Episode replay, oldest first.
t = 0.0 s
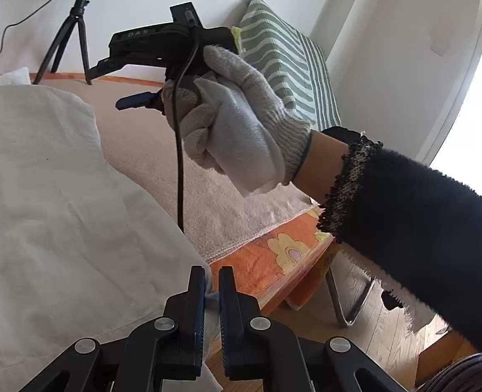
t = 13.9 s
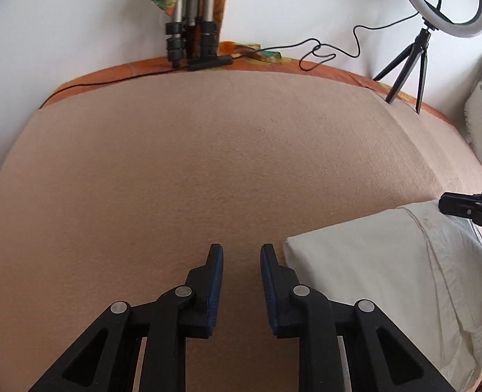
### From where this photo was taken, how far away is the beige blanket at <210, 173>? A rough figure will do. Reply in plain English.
16 centimeters from the camera.

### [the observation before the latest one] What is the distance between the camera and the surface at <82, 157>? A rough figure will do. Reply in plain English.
Estimated at 20 centimeters.

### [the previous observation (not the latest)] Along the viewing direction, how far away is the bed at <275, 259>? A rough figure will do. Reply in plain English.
Somewhere near 24 centimeters.

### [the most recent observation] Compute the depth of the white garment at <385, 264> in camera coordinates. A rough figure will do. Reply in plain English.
Estimated at 11 centimeters.

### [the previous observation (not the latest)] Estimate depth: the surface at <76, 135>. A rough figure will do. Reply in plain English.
Its depth is about 22 centimeters.

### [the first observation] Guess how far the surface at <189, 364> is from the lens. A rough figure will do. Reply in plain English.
6 centimeters or so.

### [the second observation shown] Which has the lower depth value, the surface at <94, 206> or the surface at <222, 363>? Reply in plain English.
The surface at <222, 363> sits closer.

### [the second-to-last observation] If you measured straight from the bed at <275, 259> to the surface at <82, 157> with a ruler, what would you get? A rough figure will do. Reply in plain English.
Around 21 centimeters.

